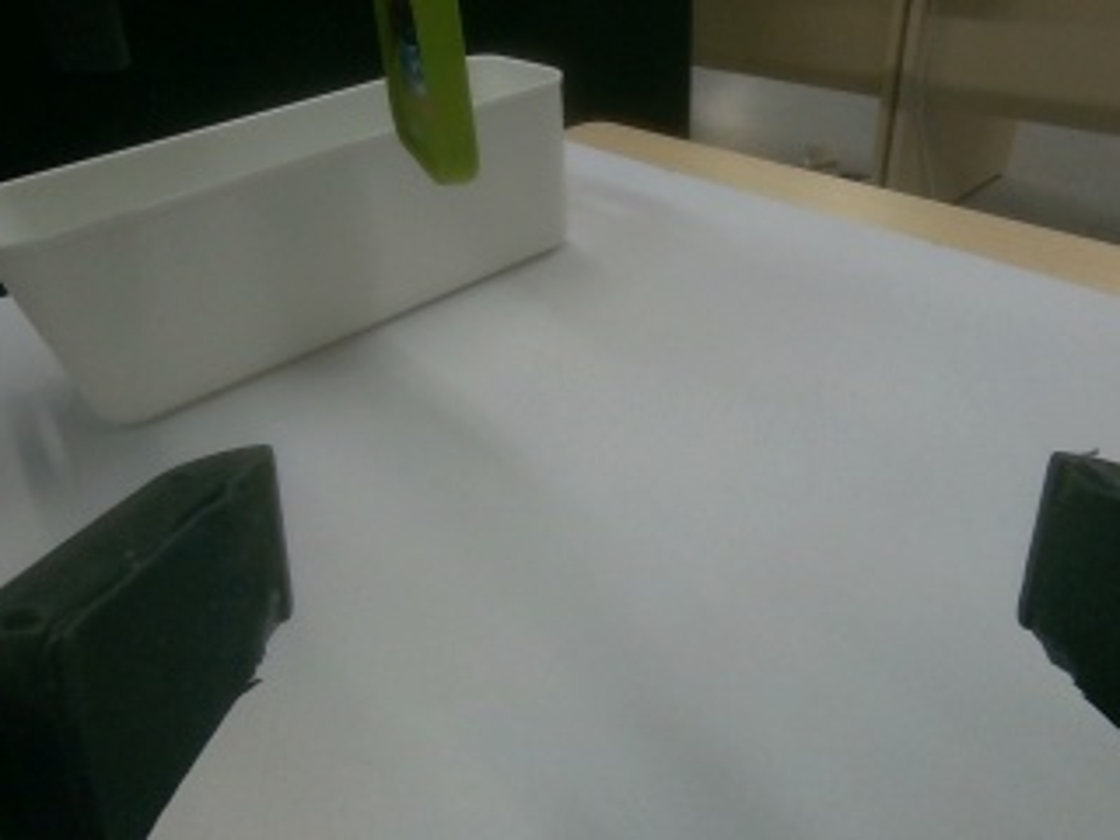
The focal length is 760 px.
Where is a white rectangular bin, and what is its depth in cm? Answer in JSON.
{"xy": [278, 225], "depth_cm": 33.5}
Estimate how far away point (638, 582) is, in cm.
24.5
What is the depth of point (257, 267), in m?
0.337
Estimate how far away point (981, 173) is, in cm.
207.7
